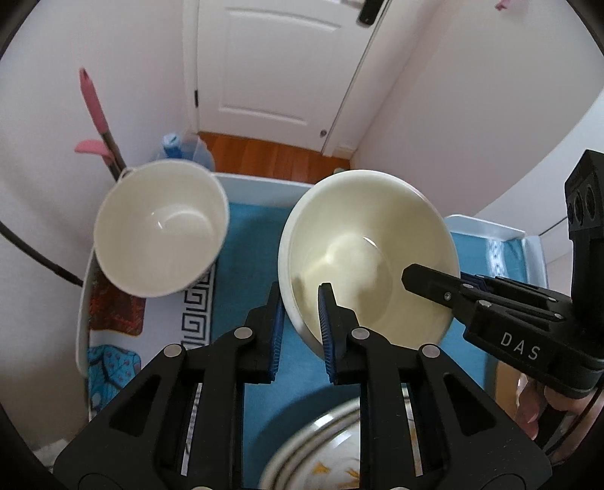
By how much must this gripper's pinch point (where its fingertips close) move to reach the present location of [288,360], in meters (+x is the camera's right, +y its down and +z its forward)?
(-0.010, 0.075, 0.051)

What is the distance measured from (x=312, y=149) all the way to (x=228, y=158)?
51.2cm

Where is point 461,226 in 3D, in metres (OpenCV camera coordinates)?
(0.241, -0.015, 0.283)

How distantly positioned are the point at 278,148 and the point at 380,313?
132.6 centimetres

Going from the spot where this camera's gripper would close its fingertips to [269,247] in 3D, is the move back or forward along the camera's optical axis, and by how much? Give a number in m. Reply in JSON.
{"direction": "forward", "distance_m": 0.092}

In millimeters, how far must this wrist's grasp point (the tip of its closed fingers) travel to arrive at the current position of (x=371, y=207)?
78

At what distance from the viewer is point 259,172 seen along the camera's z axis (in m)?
1.212

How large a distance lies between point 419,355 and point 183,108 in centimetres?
137.3

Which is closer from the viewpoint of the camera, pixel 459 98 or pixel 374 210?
pixel 374 210

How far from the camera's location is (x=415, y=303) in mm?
142

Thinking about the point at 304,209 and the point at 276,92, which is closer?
the point at 304,209

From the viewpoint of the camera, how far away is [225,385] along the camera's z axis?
0.053 metres

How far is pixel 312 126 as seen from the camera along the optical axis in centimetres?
119.7

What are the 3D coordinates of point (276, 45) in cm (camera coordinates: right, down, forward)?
(-10.4, -85.4, 76.0)

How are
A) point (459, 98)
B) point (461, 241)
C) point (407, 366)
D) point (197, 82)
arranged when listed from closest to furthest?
point (407, 366) → point (461, 241) → point (459, 98) → point (197, 82)

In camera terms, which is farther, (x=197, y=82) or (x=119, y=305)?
(x=197, y=82)

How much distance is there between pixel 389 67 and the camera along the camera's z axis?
2.624 ft

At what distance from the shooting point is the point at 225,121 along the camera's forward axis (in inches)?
46.47

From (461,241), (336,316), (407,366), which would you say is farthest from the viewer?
(461,241)

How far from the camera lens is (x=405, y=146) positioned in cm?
81.3

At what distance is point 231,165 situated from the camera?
1191mm

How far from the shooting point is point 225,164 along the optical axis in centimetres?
118.4

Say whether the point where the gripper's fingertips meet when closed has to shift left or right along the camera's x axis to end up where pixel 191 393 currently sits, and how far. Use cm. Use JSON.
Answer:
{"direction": "left", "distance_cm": 3.7}

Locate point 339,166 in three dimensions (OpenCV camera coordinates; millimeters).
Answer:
(250, -444, 1389)

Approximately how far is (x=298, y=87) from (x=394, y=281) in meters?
1.124

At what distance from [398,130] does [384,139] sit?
12.7cm

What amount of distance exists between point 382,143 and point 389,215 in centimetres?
102.6
